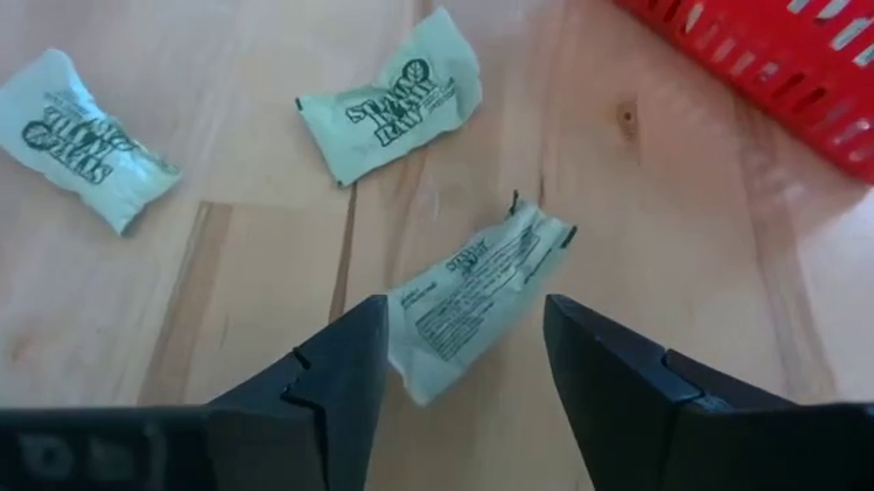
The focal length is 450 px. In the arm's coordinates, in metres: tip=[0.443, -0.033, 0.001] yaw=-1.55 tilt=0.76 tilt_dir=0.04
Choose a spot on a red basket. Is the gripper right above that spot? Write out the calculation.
Red basket: at (787, 48)
Where the gripper would land: (476, 320)
Gap right in the picture ≈ 0.089 m
Gap up in the picture ≈ 0.072 m
Picture right, in the arm's axes = (cos(yaw), sin(yaw)) = (cos(-1.55), sin(-1.55)) = (0.021, -1.000)
Picture up, in the arm's axes = (-sin(yaw), cos(yaw)) = (1.000, 0.021)
Move = gap right × picture right + gap up × picture up = 0.089 × (0.021, -1.000) + 0.072 × (1.000, 0.021) = (0.074, -0.087) m
Target = tip + move = (0.443, -0.033) + (0.074, -0.087) = (0.517, -0.120) m
Length of the move = √(0.074² + (-0.087)²) = 0.114 m
Lined up (within 0.02 m)? 0.114 ≥ 0.02, so no
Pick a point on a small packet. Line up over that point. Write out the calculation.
Small packet: at (372, 122)
Where the gripper would land: (476, 320)
Gap right in the picture ≈ -0.029 m
Gap up in the picture ≈ 0.060 m
Picture right, in the arm's axes = (cos(yaw), sin(yaw)) = (cos(-1.55), sin(-1.55)) = (0.021, -1.000)
Picture up, in the arm's axes = (-sin(yaw), cos(yaw)) = (1.000, 0.021)
Move = gap right × picture right + gap up × picture up = -0.029 × (0.021, -1.000) + 0.060 × (1.000, 0.021) = (0.059, 0.030) m
Target = tip + move = (0.443, -0.033) + (0.059, 0.030) = (0.502, -0.003) m
Length of the move = √(0.059² + 0.030²) = 0.066 m
Lined up before moving (within 0.02 m)? 0.066 ≥ 0.02, so no
